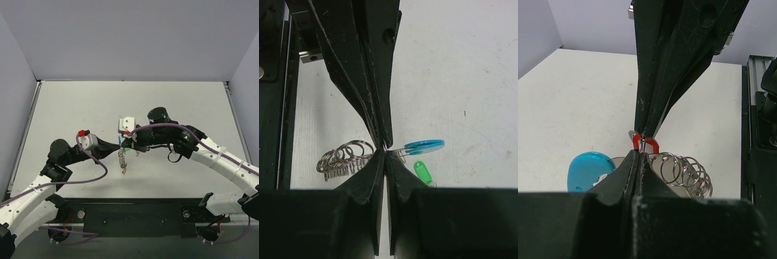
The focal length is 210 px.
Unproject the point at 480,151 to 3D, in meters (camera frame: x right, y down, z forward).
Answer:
(0.194, 0.047, 0.446)

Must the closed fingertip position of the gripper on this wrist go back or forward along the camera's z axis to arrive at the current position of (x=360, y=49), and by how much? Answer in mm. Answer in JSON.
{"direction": "back", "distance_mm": 24}

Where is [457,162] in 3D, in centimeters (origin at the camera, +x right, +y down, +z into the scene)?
(14.0, 6.6, 43.1)

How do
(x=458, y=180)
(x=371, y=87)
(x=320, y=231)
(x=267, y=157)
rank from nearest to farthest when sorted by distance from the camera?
(x=320, y=231) → (x=371, y=87) → (x=267, y=157) → (x=458, y=180)

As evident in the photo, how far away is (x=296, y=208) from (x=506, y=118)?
52.6 centimetres

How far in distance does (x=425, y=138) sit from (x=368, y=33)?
329 mm

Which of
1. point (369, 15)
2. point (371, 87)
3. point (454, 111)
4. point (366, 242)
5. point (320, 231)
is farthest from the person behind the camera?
point (454, 111)

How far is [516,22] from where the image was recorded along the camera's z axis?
546 millimetres

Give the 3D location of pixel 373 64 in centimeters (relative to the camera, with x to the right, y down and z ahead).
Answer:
(-0.9, -4.0, 13.1)

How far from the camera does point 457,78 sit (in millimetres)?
475

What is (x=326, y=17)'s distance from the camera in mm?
108

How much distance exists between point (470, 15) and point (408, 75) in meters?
0.243

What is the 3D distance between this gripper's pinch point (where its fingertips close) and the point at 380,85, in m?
0.048

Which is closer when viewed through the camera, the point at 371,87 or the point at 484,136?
the point at 371,87

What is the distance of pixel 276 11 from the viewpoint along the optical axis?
415mm

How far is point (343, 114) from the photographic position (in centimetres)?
41.0

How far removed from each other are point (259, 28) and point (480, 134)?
47.0cm

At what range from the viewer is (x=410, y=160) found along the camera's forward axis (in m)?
0.414

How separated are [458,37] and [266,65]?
0.421m

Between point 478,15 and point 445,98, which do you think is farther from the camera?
point 478,15

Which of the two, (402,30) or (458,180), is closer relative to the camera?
(458,180)

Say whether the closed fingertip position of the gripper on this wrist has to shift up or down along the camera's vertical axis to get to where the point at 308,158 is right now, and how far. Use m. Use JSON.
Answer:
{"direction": "down", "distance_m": 0.034}

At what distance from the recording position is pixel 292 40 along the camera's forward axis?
42.6cm

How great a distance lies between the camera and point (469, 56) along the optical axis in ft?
1.622

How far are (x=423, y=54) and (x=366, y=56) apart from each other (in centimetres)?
37.6

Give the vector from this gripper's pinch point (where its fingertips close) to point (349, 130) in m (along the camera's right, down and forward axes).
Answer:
(-0.072, -0.017, 0.256)

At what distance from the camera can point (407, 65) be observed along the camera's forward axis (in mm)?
458
